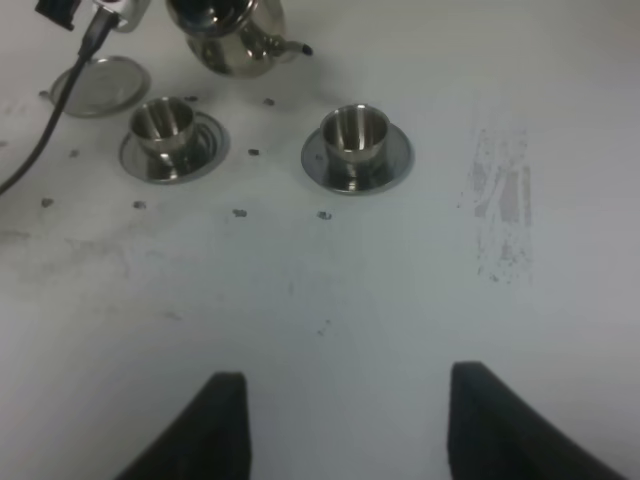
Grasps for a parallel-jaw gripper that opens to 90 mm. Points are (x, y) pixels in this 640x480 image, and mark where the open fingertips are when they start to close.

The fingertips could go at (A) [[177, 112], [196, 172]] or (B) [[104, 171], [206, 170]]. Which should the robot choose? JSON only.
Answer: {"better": "A", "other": "slips"}

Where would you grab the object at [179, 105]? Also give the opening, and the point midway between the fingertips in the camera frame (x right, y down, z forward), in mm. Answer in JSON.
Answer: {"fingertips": [[120, 160], [217, 131]], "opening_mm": 89, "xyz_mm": [-133, -88, 542]}

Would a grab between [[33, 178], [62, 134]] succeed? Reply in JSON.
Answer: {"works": true}

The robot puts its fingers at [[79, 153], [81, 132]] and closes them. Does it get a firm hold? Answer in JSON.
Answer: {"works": false, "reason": "misses"}

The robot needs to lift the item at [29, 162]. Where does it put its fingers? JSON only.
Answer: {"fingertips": [[32, 139], [57, 163]]}

